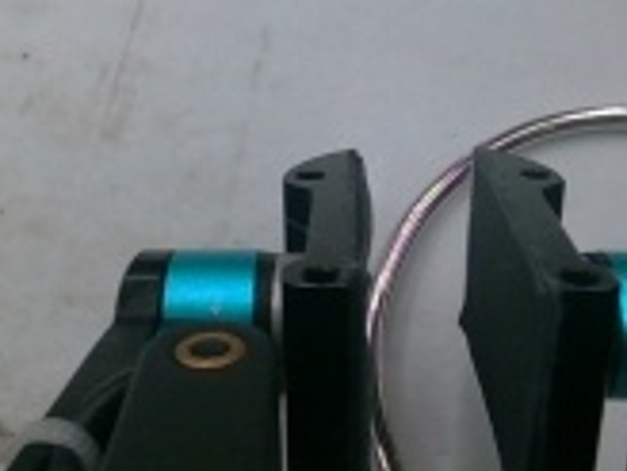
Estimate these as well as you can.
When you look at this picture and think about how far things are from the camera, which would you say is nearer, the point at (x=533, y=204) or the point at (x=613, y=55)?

Pretty sure it's the point at (x=533, y=204).

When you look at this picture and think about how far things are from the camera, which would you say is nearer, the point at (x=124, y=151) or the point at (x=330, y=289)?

Pretty sure it's the point at (x=330, y=289).

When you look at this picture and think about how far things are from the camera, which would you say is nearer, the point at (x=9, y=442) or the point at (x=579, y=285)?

Pretty sure it's the point at (x=579, y=285).

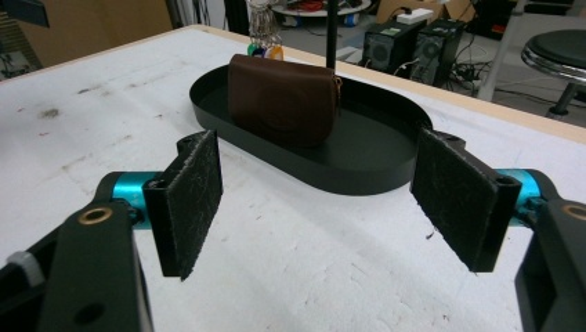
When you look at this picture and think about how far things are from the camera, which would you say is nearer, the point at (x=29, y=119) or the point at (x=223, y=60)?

Pretty sure it's the point at (x=29, y=119).

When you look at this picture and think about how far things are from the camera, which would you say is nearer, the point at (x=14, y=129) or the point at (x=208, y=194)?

Pretty sure it's the point at (x=208, y=194).

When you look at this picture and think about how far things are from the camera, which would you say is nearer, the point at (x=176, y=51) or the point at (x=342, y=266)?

Pretty sure it's the point at (x=342, y=266).

